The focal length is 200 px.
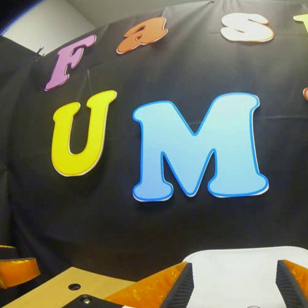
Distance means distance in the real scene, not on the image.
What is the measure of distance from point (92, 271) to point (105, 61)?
0.906m

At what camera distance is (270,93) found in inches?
17.01

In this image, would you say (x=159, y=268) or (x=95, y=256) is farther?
(x=95, y=256)

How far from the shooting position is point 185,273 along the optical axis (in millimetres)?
115

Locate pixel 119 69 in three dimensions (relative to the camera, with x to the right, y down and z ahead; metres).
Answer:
(-0.149, -0.333, 0.636)

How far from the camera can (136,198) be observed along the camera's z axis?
515mm

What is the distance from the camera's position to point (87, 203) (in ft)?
1.998

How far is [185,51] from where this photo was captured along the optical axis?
0.561 metres

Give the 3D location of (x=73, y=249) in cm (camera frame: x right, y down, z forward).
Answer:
(-36.7, 38.8, 65.6)

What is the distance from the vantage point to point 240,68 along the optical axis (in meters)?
0.480

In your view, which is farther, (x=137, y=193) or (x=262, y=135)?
(x=137, y=193)

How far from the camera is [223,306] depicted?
0.133 metres

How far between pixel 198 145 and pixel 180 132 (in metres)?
0.061

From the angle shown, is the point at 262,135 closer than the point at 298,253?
No

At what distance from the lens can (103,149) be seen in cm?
59.0

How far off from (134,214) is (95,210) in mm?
151

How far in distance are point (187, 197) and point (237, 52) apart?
506 mm
